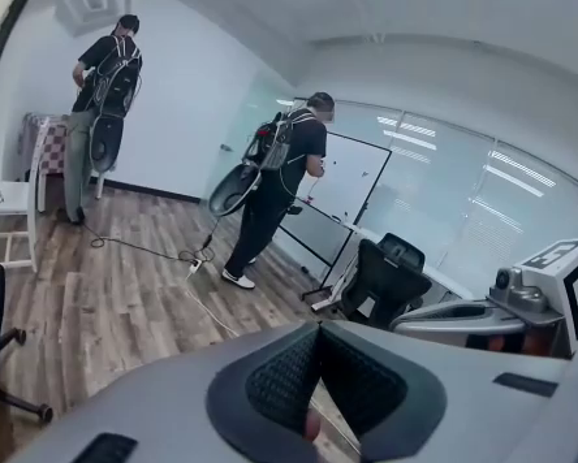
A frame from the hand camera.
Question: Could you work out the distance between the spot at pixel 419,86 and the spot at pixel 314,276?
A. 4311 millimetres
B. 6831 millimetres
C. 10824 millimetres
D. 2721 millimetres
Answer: D

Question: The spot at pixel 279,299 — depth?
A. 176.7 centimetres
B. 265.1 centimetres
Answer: A

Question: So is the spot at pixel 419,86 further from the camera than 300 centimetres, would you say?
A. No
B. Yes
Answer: A

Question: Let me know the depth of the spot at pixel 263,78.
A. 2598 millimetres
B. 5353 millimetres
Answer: A

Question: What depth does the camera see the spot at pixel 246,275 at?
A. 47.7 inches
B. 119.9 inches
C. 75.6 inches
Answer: C

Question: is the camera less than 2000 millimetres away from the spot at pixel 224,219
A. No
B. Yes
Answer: A

